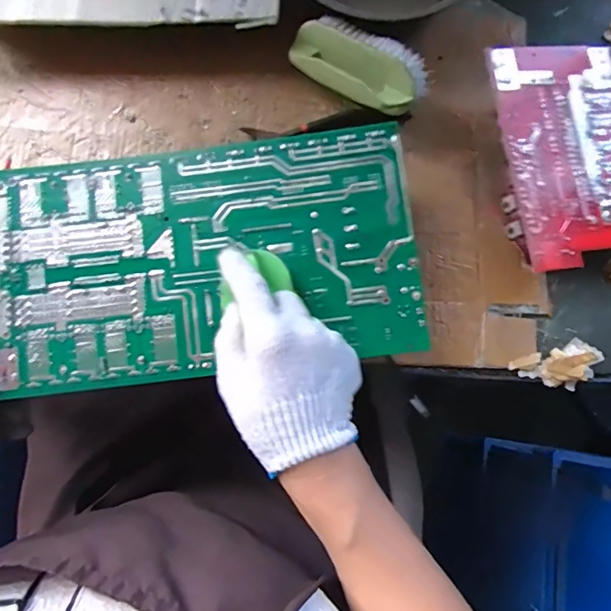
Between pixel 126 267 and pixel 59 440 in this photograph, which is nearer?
pixel 126 267

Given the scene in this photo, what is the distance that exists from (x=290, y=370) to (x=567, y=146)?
12.60 inches

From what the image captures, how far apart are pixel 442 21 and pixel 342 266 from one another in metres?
0.296

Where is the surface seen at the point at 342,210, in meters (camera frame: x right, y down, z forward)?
(0.030, -0.077, 0.386)

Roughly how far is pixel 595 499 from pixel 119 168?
24.17 inches

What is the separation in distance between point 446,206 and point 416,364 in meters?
0.151

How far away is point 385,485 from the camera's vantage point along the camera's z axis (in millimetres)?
556

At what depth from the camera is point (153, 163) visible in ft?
1.293

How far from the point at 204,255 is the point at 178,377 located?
0.324 ft

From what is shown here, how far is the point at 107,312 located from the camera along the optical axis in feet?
1.254

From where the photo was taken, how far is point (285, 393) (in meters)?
0.289

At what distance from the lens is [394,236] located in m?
0.382

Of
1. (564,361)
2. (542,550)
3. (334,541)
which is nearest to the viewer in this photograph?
(334,541)

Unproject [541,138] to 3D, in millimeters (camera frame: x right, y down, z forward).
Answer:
(202, -143, 411)

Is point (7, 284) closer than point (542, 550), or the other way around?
point (7, 284)

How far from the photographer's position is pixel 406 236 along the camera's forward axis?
1.249 ft

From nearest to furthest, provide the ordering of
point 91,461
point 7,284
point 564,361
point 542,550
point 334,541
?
1. point 334,541
2. point 7,284
3. point 564,361
4. point 91,461
5. point 542,550

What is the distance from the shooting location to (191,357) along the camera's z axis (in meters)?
0.378

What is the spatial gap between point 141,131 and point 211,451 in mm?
337

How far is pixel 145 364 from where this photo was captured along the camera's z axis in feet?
1.237

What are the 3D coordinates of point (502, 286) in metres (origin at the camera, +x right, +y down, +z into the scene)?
(0.175, -0.017, 0.432)

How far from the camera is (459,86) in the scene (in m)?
0.471

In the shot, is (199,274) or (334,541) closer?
(334,541)
